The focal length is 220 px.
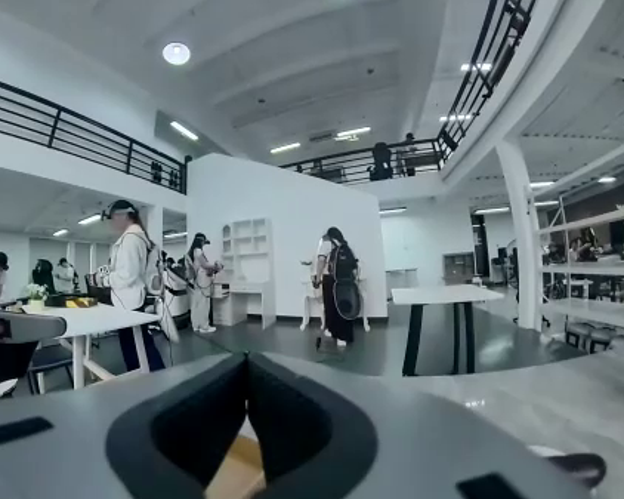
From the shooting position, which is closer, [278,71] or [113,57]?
[113,57]

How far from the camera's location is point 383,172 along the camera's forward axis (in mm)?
5180

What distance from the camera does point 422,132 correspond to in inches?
285.08

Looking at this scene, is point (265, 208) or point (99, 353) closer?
point (99, 353)

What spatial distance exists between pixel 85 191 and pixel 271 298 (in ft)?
11.934

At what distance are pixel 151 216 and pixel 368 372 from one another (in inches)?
165.73

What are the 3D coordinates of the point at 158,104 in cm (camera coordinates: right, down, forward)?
(-321.6, -333.3, 363.8)

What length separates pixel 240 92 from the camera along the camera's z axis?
17.129 ft

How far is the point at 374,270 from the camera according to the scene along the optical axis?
3521mm

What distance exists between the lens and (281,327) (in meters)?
3.322

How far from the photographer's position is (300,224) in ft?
12.376

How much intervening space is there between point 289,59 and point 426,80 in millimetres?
3280

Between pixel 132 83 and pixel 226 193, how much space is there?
318.5 centimetres

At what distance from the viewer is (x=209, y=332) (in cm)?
294.9

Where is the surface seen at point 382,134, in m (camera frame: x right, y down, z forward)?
(2.660, -4.040, 7.653)

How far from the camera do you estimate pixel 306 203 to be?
12.395 ft

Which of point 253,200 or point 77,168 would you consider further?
point 253,200
